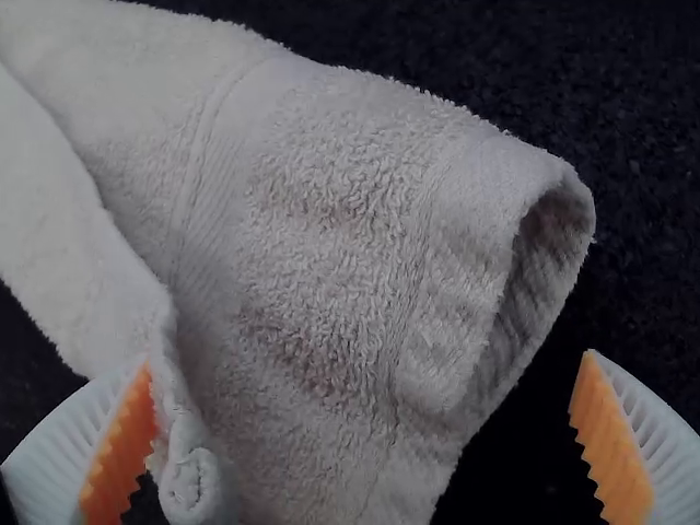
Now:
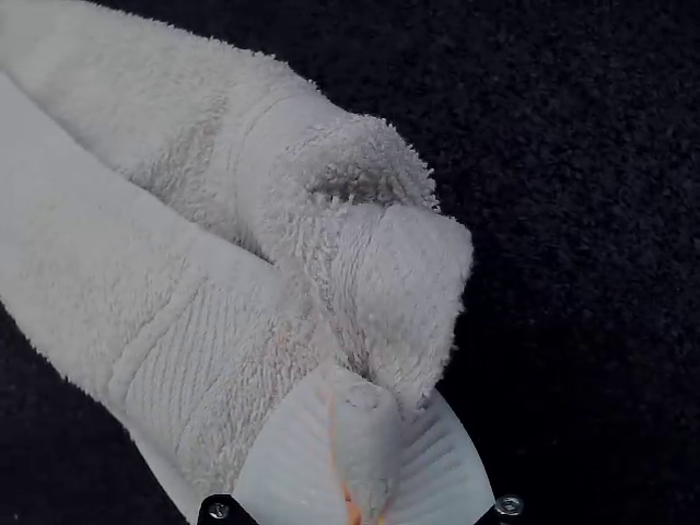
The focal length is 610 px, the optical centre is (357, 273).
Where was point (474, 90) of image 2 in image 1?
[423, 45]
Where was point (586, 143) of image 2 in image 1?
[525, 84]
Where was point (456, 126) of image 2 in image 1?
[408, 76]
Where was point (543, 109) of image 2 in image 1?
[485, 58]
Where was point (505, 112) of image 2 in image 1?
[451, 62]
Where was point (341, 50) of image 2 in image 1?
[305, 20]
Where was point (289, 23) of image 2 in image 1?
out of view
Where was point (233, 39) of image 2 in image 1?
[208, 17]
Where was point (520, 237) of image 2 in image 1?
moved
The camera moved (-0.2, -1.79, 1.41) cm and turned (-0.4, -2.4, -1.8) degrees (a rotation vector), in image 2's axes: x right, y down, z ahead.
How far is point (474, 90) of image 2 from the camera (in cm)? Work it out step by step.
Same point in image 1: (423, 45)
Lens distortion: too large to triangulate
Depth by eye ≈ 13.7 cm
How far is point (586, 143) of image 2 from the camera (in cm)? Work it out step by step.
Same point in image 1: (525, 84)
Lens distortion: too large to triangulate
Depth by eye ≈ 12.4 cm
